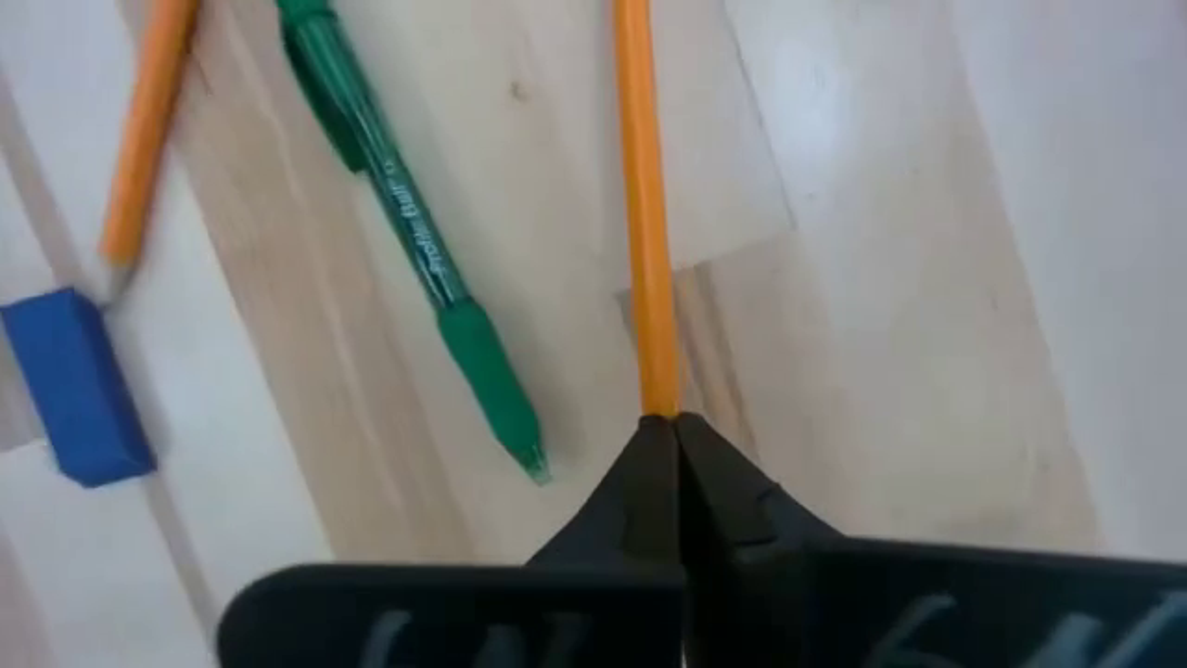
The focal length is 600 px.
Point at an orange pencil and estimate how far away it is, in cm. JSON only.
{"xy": [134, 166], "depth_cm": 14.2}
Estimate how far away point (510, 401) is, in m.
0.14
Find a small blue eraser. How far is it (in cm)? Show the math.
Pixel: (56, 327)
Endpoints: (43, 296), (112, 480)
Apparent span = √((112 - 43)² + (480 - 296)²) = 197 px
Actual span ≈ 4.8 cm
Distance from the camera = focal length × actual span / apparent span = 600 × 4.8 / 197 = 14.6 cm
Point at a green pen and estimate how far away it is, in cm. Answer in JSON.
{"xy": [319, 49], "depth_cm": 13.3}
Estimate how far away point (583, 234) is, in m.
0.14
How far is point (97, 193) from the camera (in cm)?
14.9
